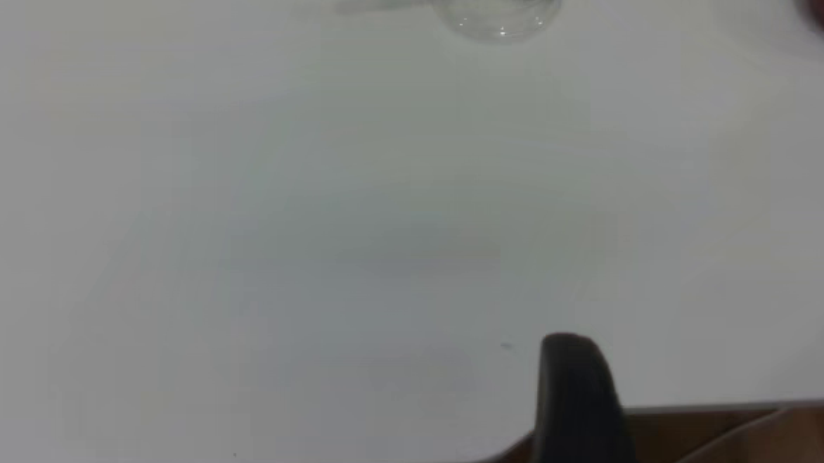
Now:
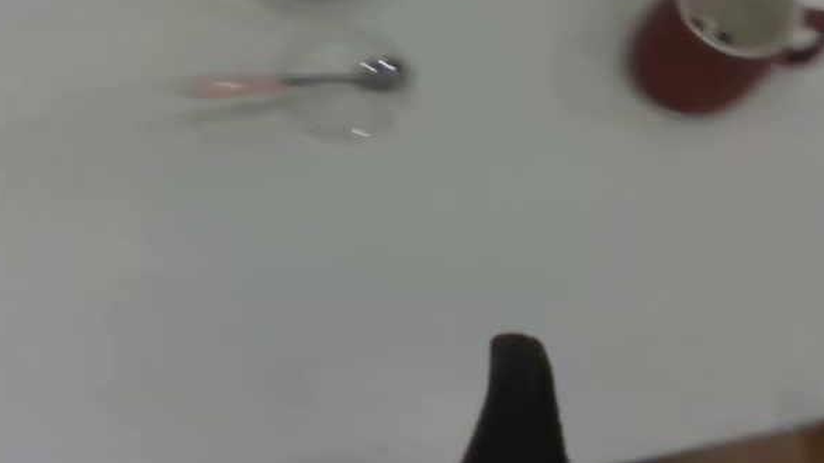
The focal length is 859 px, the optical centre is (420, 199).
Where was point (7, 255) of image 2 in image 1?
[146, 103]
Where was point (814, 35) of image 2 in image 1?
out of view
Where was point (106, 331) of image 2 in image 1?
[228, 184]
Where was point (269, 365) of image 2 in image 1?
[384, 239]
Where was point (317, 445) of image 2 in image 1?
[423, 324]
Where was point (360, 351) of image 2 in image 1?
[480, 239]
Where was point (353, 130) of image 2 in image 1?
[499, 30]
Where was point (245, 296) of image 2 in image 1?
[368, 170]
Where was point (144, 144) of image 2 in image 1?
[290, 21]
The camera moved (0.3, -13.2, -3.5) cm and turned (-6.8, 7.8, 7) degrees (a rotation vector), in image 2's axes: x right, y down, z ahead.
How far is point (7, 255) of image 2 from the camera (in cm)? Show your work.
Same point in image 1: (146, 103)
Lens distortion: small
Without the rotation = (146, 103) rotated by (6.8, -7.8, -7) degrees = (-13, 34)
Parallax in y = 34 - 255 = -221 px
Pixels from centre = 34 - 199 = -165 px
Depth = (focal length · move down - pixels from centre · move ahead) / parallax = (859 · (-13.2) - (-165) · (-3.5)) / (-221) = (-11338.8 - 577.5) / (-221) = -11916.3 / (-221) = 53.9 cm
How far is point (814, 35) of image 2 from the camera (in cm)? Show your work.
Same point in image 1: out of view, so can't triangulate
Depth by eye ≈ 60.2 cm
